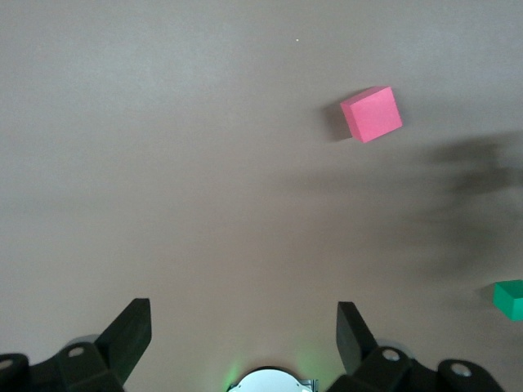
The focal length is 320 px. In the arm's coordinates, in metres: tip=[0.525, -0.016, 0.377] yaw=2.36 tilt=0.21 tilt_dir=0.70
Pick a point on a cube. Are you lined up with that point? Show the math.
Cube: pixel (371, 112)
Going straight down, the gripper lands at: (261, 168)
Gap right in the image ≈ 0.157 m
Gap up in the image ≈ 0.091 m
Image right, in the arm's axes = (cos(yaw), sin(yaw)) = (cos(2.36), sin(2.36)) = (-0.710, 0.704)
Image up, in the arm's axes = (-sin(yaw), cos(yaw)) = (-0.704, -0.710)
Move = gap right * image right + gap up * image up = 0.157 * (-0.710, 0.704) + 0.091 * (-0.704, -0.710) = (-0.176, 0.046) m
Target = tip + move = (0.525, -0.016) + (-0.176, 0.046) = (0.349, 0.030) m
Length of the move = sqrt((-0.176)^2 + 0.046^2) = 0.182 m
Lined up (within 0.02 m)? 0.182 >= 0.02, so no
